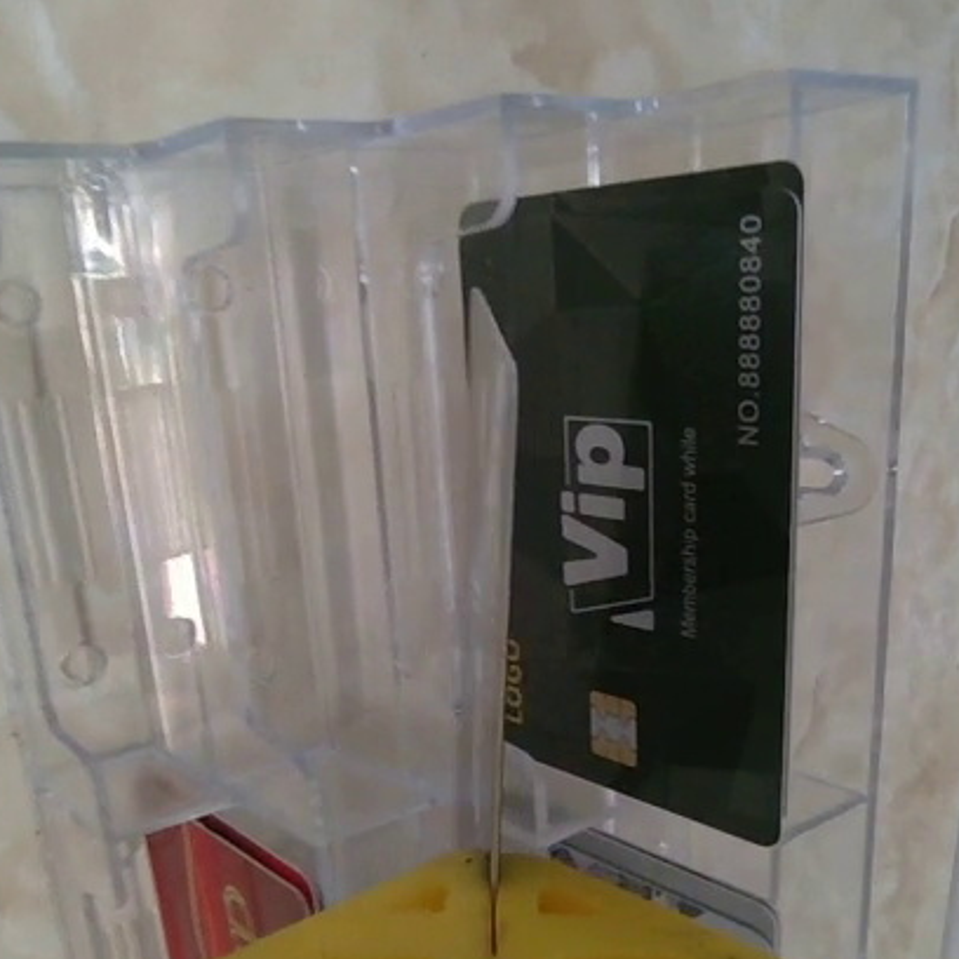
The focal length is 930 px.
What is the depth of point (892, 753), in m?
0.341
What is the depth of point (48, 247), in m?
0.147
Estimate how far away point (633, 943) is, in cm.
7.2
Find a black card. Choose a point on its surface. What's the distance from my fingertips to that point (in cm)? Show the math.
Where the fingertips would meet: pixel (497, 902), depth ≈ 9.3 cm
Black card: pixel (640, 297), depth ≈ 11.3 cm
Ahead = object depth - fingertip depth = 11.3 - 9.3 = 2.0 cm
Right of the fingertips ≈ 1.8 cm
Down from the fingertips ≈ -6.7 cm
Distance = √(ahead² + right² + down²) = √(2.0² + 1.8² + (-6.7)²) = 7.2 cm
